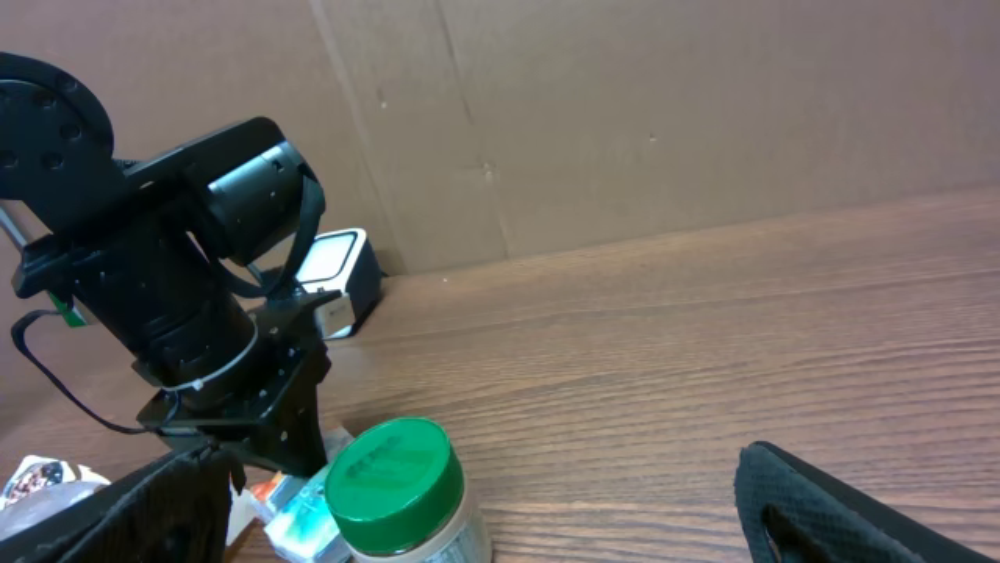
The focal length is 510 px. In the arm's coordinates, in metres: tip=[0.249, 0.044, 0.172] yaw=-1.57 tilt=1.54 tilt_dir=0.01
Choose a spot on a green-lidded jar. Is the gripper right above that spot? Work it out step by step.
Green-lidded jar: at (400, 501)
Spot straight below the gripper: below the image
Error right in the image ≈ -0.072 m
Error up in the image ≈ 0.090 m
Image right, in the arm's axes = (cos(yaw), sin(yaw)) = (cos(-1.57), sin(-1.57)) = (0.001, -1.000)
Image up, in the arm's axes = (-sin(yaw), cos(yaw)) = (1.000, 0.001)
Move = error right × image right + error up × image up = -0.072 × (0.001, -1.000) + 0.090 × (1.000, 0.001) = (0.090, 0.072) m
Goal = tip + move = (0.249, 0.044) + (0.090, 0.072) = (0.339, 0.116) m
Distance to move = √(0.090² + 0.072²) = 0.115 m
Lined up (within 0.02 m)? 0.115 ≥ 0.02, so no
